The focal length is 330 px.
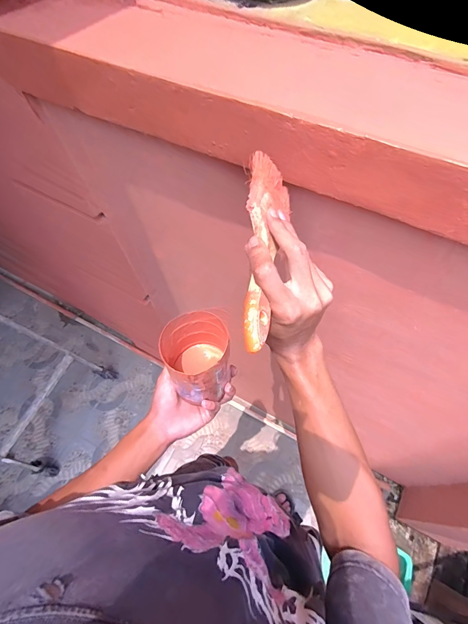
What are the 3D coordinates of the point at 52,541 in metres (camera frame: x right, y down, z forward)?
(-0.112, 0.144, 0.224)

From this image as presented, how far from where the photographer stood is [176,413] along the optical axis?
1.609ft

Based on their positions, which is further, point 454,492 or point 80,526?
point 454,492

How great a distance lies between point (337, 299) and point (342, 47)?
32.2cm

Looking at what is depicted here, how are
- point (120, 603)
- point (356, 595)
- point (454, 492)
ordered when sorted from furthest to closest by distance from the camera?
1. point (454, 492)
2. point (356, 595)
3. point (120, 603)

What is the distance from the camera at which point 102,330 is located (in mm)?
1664

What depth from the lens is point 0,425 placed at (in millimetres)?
1468

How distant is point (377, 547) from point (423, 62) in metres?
0.51

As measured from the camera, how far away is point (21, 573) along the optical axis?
0.652ft

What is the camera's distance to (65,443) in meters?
1.44

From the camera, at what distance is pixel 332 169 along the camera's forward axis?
31.9 centimetres

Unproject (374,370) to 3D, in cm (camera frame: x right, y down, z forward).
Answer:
(27.9, 11.4, 62.6)

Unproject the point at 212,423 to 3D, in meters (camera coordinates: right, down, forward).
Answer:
(-0.078, 0.470, 1.429)

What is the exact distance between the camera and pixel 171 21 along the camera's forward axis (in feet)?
1.37

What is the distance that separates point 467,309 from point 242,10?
48.1 cm

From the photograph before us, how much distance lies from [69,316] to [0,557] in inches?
65.43

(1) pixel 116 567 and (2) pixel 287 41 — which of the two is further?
(2) pixel 287 41

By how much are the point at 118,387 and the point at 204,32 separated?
1.38 m

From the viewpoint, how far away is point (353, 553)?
0.32 m

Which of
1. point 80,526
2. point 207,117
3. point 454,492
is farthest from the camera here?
point 454,492

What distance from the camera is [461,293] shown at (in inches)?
15.05

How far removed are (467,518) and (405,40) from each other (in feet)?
3.58
